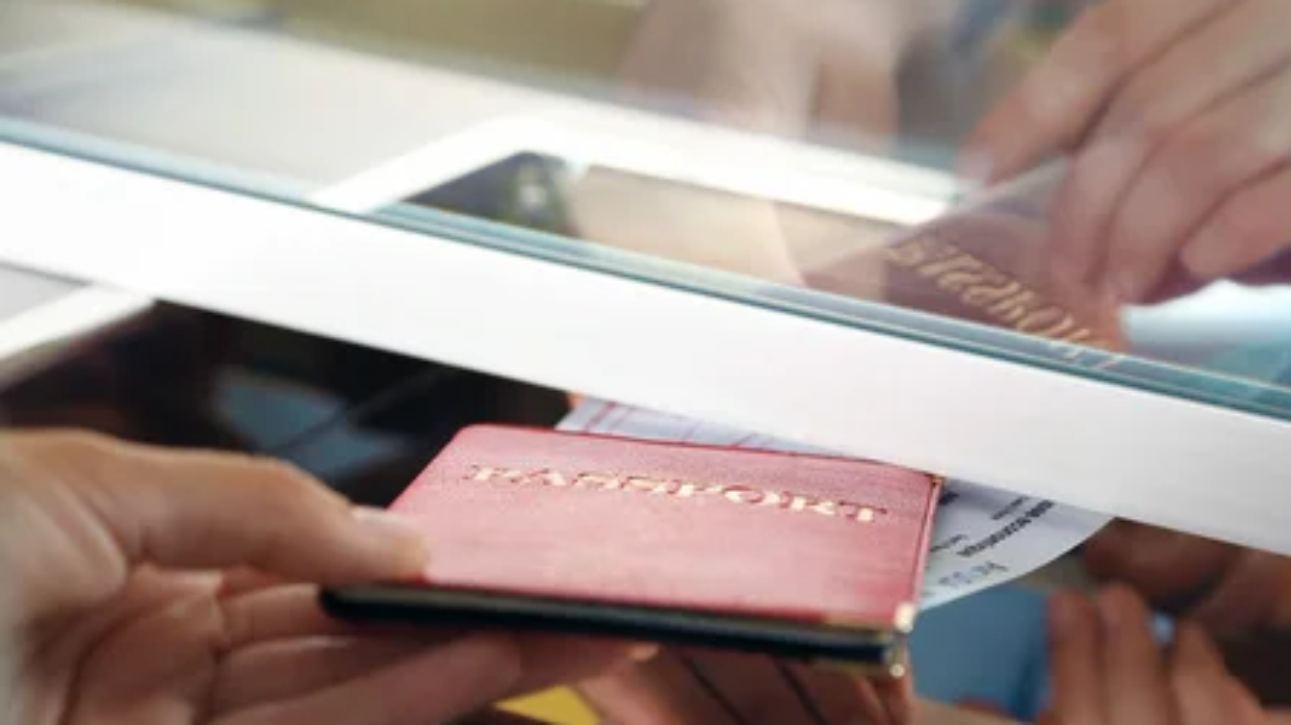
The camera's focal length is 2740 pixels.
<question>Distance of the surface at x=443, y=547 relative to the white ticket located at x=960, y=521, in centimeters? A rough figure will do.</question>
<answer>10 centimeters</answer>
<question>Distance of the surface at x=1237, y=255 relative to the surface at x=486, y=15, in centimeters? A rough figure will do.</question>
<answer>16 centimeters</answer>
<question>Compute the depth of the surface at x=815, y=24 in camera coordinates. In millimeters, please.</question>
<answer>510 millimeters</answer>
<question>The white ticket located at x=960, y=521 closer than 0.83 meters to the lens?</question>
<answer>yep</answer>
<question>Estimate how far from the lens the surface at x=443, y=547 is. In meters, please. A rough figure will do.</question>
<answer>0.48 meters</answer>
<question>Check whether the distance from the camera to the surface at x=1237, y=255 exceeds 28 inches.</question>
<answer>nope</answer>
